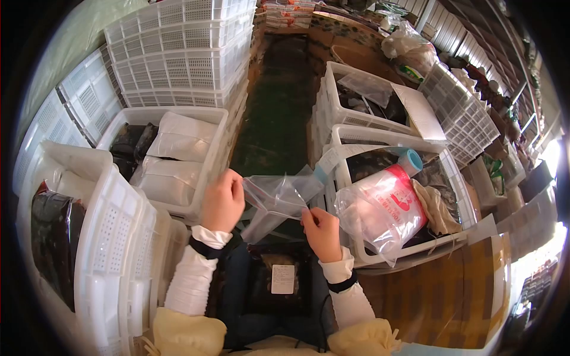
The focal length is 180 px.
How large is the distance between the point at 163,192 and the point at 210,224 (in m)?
0.321

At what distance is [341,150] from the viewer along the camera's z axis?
0.472 m

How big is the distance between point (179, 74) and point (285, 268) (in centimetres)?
71.7

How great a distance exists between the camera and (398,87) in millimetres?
652

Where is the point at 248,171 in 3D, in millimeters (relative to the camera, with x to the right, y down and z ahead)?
(-241, -57, 992)

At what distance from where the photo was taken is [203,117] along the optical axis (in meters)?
0.590

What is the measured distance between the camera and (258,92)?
1.415 metres

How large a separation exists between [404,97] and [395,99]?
0.146ft

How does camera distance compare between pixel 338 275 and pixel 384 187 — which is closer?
pixel 338 275

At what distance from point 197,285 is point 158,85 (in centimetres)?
72.5

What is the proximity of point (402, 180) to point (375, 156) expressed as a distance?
0.117 metres

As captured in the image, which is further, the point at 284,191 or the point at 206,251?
the point at 284,191

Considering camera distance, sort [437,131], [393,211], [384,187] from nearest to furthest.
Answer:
[393,211]
[384,187]
[437,131]

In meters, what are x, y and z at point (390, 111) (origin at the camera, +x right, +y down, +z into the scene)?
(0.419, -0.299, 0.650)

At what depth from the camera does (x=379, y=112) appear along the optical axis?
648 millimetres

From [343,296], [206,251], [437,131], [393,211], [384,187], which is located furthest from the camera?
[437,131]

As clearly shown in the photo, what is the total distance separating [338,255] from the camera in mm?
306

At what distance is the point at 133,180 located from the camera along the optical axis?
516mm

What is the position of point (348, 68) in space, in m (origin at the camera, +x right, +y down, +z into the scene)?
(0.283, -0.565, 0.752)

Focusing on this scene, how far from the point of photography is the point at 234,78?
2.063 ft

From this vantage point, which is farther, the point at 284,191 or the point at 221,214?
the point at 284,191

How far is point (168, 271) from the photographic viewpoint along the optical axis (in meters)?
0.292

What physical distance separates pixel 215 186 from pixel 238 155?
0.832 meters
